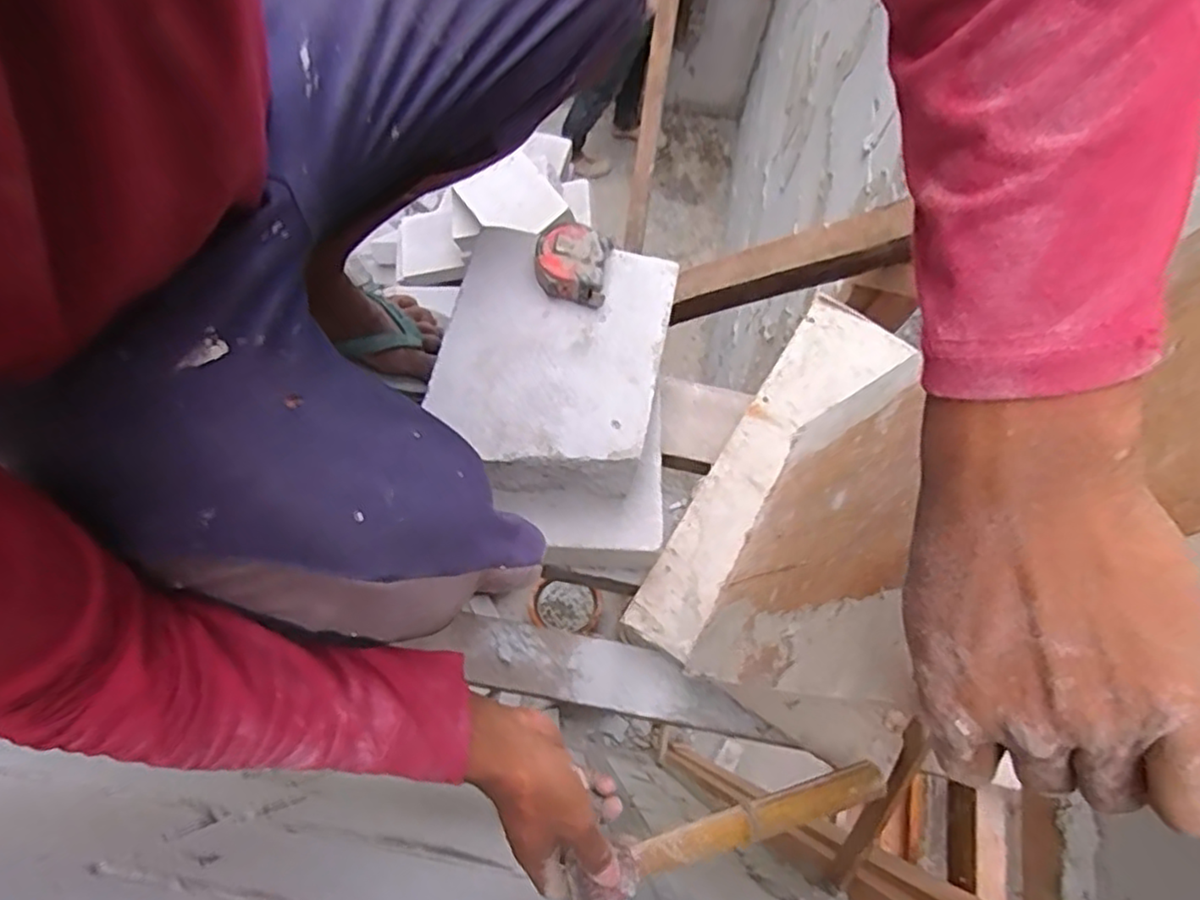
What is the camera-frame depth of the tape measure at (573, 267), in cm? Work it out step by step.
Edge pixels: (573, 219), (573, 303)
Actual size parallel to the image plane ~ 7.8 cm
Size in the image = 303 - 219 = 84 px
Focal length ~ 670 px
Distance from the camera = focal length * actual size / size in the image = 670 * 7.8 / 84 = 62.2 cm
